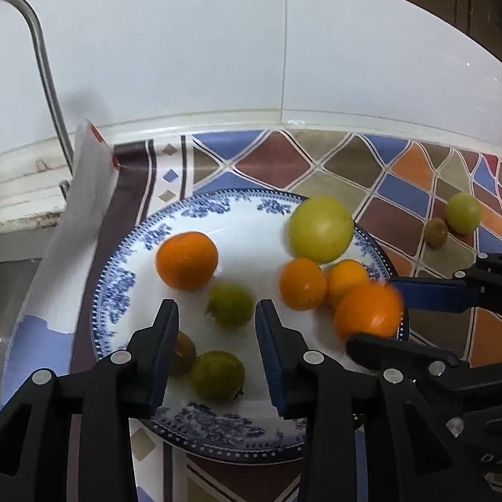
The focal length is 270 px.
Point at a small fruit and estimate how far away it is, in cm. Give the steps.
Position in the image: (186, 259)
Edges: (155, 261), (217, 261)
Size in the image = 217 − 155 = 62 px
Real size ≈ 4.1 cm
Distance from the camera = focal length × real size / size in the image = 270 × 4.1 / 62 = 17.9 cm
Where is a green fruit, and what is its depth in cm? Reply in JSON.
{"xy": [321, 228], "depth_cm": 17.6}
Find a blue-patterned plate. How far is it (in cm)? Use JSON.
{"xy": [245, 222], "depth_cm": 23.3}
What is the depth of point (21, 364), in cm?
14.1
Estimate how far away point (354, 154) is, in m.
0.30
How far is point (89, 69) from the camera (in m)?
0.23
